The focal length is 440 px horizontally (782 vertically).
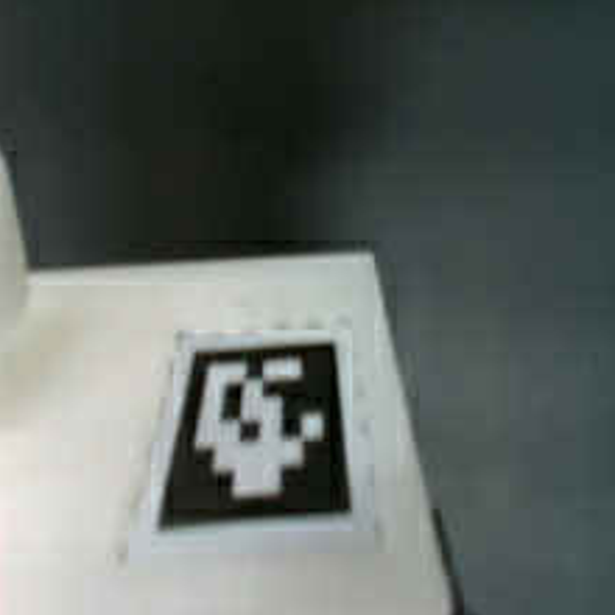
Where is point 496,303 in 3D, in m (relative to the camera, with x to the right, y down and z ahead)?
(0.054, -0.001, 0.125)

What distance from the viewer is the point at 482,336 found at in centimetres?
12.8

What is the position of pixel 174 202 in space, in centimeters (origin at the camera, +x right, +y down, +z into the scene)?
(-3.6, -1.6, 12.1)

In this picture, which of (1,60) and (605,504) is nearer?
(1,60)

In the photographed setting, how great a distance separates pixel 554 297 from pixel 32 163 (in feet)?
0.475

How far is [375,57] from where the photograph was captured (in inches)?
4.30

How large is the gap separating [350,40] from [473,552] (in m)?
0.103

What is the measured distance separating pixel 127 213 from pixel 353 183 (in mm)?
62

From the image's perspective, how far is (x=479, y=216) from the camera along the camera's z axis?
4.68 inches

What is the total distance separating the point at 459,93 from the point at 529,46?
0.017 m

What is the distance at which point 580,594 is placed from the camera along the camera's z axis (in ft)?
0.497

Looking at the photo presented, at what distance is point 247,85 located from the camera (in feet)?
0.368

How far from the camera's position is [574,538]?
145 millimetres

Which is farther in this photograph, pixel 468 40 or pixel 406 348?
pixel 406 348

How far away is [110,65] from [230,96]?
0.030 m

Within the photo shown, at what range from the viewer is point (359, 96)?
0.112 metres

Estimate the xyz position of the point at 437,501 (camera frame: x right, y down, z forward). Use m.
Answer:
(0.042, 0.036, 0.144)

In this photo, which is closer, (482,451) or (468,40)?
(468,40)

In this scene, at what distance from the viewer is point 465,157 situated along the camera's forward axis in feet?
0.377

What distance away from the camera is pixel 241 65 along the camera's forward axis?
0.364ft

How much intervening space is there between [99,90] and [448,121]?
0.293 ft
